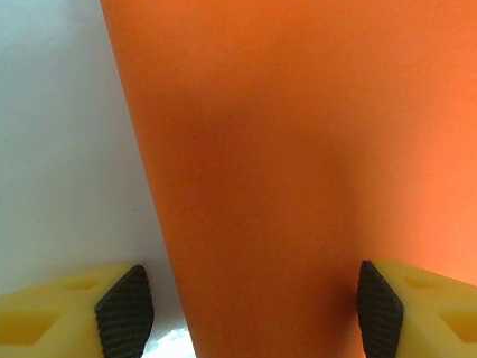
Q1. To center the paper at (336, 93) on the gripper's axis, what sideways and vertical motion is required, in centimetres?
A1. Right by 1.8 centimetres, then up by 3.6 centimetres.

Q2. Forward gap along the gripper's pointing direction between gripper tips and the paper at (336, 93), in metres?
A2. 0.016 metres.

